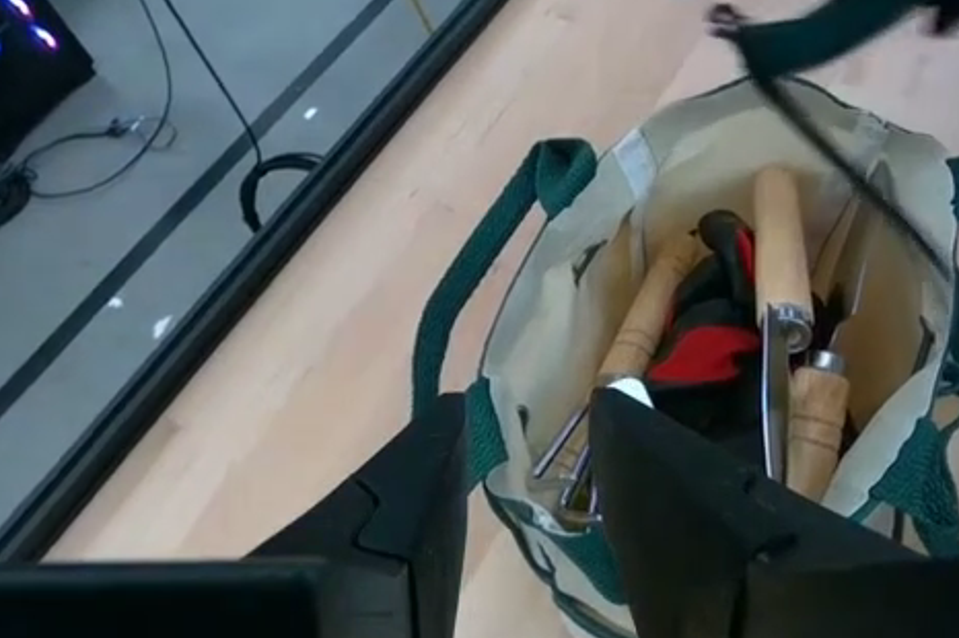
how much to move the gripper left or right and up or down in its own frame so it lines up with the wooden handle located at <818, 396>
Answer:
right 101 millimeters / down 45 millimeters
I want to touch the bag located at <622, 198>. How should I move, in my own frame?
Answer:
right 49 millimeters / up 5 millimeters / forward 148 millimeters
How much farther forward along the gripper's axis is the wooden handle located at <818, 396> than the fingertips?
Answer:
88 millimeters
